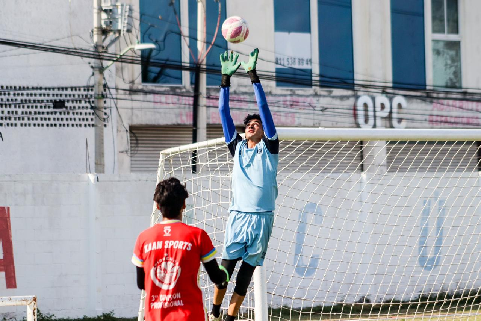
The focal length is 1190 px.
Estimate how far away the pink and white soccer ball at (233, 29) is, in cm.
1078.1
